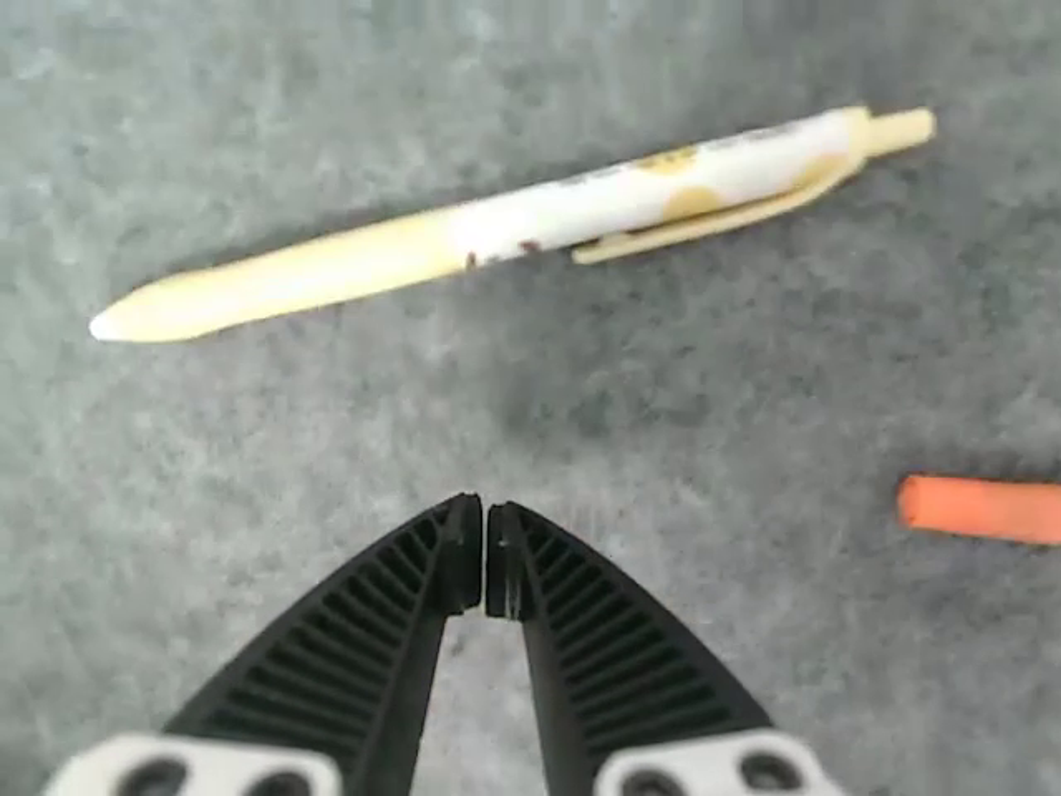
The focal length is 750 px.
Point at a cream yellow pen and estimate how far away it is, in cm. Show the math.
Pixel: (496, 224)
Endpoints: (101, 339), (935, 131)
Size in the image = sqrt((935 - 101)^2 + (339 - 131)^2) = 860 px
Physical size ≈ 15.2 cm
Depth = focal length * physical size / size in the image = 750 * 15.2 / 860 = 13.3 cm
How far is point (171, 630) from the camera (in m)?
0.15
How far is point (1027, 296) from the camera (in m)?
0.13
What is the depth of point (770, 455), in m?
0.14
